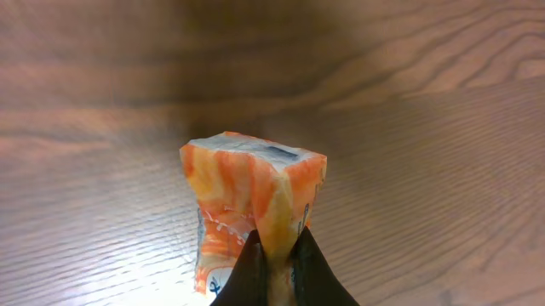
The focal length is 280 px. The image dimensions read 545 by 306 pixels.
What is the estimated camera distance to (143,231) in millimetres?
168

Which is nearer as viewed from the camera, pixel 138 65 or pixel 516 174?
pixel 138 65

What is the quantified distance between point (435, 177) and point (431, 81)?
8.5cm

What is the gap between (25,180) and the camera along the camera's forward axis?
148 mm

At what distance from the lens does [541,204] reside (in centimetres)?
29.4

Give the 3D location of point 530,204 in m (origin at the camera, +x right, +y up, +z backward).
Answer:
(0.275, -0.056, -0.289)

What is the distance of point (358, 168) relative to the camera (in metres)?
0.217

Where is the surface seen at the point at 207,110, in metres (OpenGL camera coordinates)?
(-0.040, 0.026, -0.178)

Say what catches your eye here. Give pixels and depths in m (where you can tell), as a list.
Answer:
- crinkled orange-and-white plastic packet (254, 191)
- brown wooden worktop (426, 127): 0.239 m

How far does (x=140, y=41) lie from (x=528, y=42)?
0.365 m

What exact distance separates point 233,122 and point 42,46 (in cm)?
11.3

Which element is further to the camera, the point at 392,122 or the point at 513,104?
the point at 513,104

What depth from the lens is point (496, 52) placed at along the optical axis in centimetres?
26.6

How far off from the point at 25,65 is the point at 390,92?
0.243 meters

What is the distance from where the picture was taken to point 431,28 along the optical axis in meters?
0.238

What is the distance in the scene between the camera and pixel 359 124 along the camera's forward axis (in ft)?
0.709

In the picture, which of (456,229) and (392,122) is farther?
(456,229)

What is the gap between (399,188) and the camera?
23.1 cm
